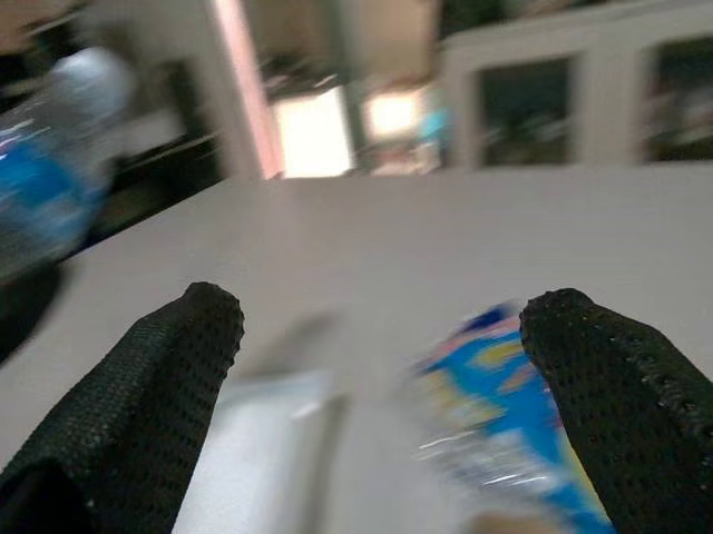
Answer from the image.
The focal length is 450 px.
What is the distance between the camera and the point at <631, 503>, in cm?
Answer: 6.7 cm.
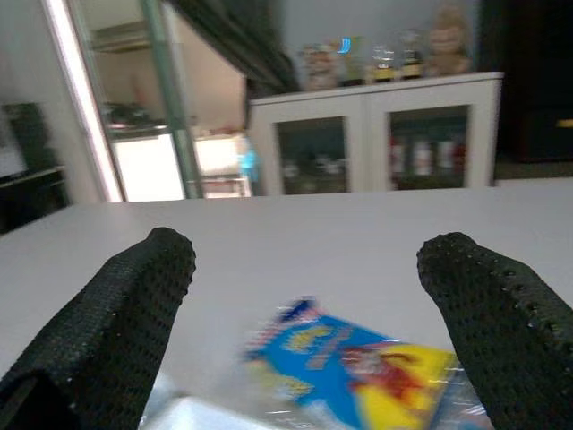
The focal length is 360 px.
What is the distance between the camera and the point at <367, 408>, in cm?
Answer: 22.0 cm.
